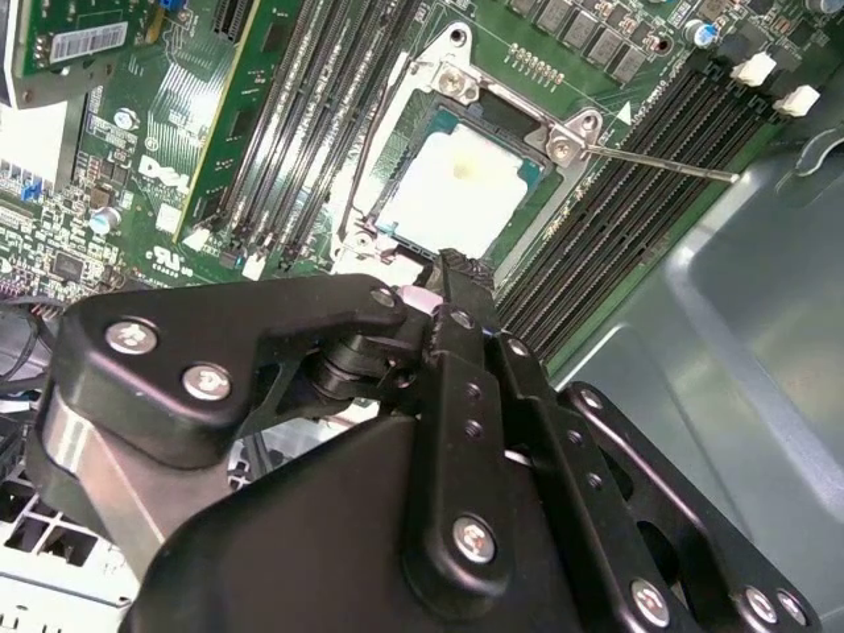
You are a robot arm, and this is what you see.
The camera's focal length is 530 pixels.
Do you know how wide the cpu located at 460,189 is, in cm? 4.4
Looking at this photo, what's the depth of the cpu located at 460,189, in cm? 19.6
